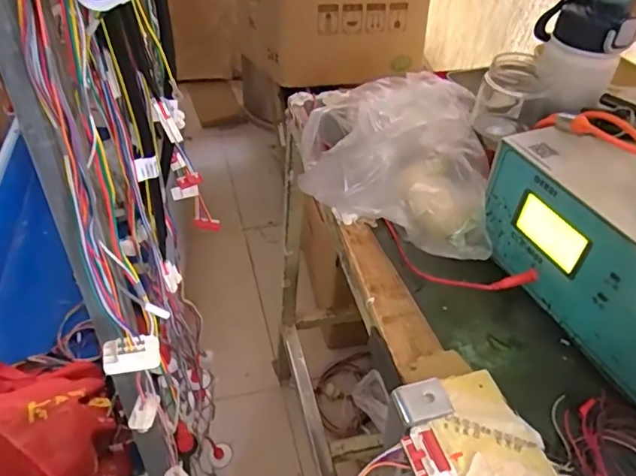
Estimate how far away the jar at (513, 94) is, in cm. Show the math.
Edges: (495, 56), (495, 148)
Real size ≈ 10.3 cm
Apparent size = 148 - 56 = 92 px
Focal length ≈ 500 px
Depth = focal length · real size / apparent size = 500 · 10.3 / 92 = 56.0 cm
